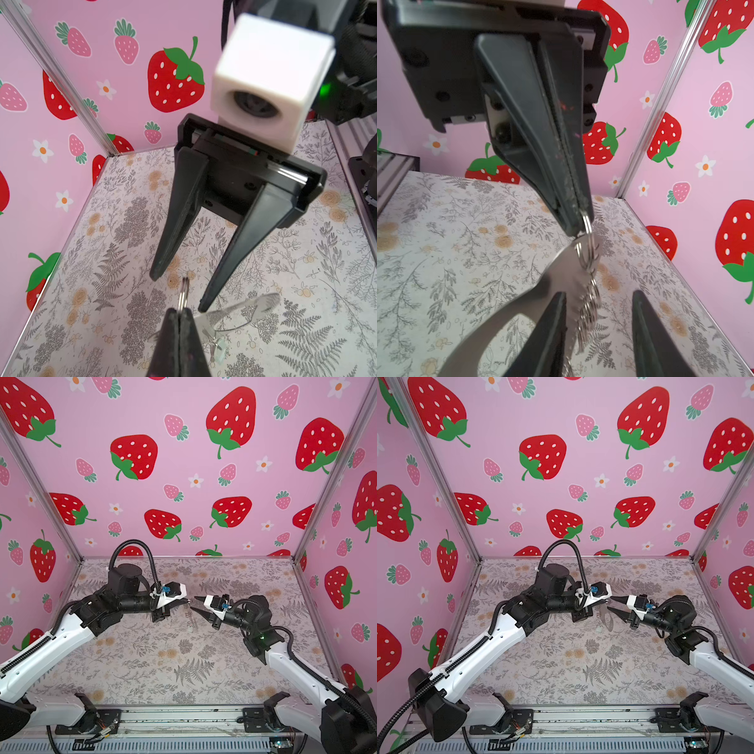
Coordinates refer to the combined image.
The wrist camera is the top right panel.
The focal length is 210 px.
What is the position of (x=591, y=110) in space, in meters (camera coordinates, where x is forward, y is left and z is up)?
(0.148, -0.019, 0.052)

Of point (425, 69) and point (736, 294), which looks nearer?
point (425, 69)

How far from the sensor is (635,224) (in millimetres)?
744

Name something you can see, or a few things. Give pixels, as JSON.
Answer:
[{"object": "flat grey metal crescent keyring", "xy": [549, 280]}]

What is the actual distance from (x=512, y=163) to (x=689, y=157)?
677 mm

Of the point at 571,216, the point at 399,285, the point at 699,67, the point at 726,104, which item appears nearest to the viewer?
the point at 571,216

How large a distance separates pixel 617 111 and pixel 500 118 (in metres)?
0.710

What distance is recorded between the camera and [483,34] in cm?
8.7

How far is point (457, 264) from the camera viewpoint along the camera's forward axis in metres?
0.443

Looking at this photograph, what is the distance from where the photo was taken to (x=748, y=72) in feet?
1.608

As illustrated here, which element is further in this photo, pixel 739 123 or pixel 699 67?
pixel 699 67

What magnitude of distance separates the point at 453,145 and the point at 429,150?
2.56 inches

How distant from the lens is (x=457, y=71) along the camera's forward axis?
9.9 cm

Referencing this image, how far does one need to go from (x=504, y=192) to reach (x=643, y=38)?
63.8cm

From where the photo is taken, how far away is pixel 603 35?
0.386 feet

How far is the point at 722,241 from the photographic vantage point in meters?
0.510

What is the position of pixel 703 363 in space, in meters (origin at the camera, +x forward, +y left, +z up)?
(0.389, -0.277, -0.329)

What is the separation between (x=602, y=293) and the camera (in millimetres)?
467
